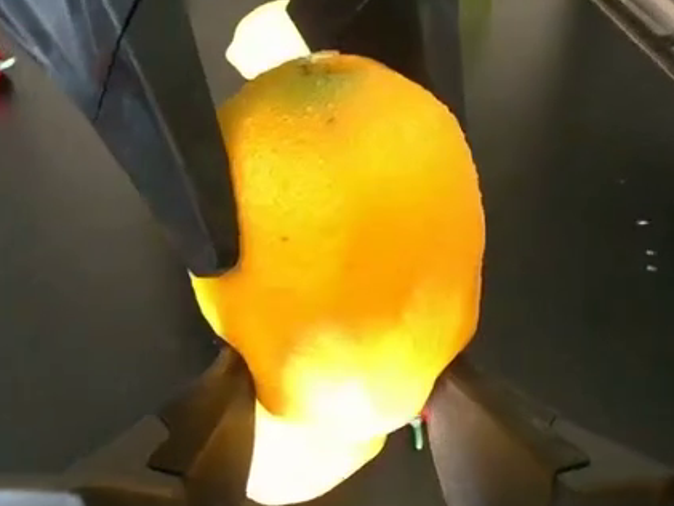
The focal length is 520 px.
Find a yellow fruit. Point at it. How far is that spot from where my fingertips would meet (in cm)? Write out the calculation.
Where the fingertips would meet: pixel (344, 375), depth ≈ 11.0 cm
Yellow fruit: pixel (341, 306), depth ≈ 8.7 cm
Ahead = object depth - fingertip depth = 8.7 - 11.0 = -2.3 cm
Right of the fingertips ≈ -0.3 cm
Down from the fingertips ≈ -1.5 cm
Total distance = √(ahead² + right² + down²) = √((-2.3)² + (-0.3)² + (-1.5)²) = 2.8 cm
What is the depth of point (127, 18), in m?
0.073
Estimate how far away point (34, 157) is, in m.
0.319
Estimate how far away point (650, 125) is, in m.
0.365
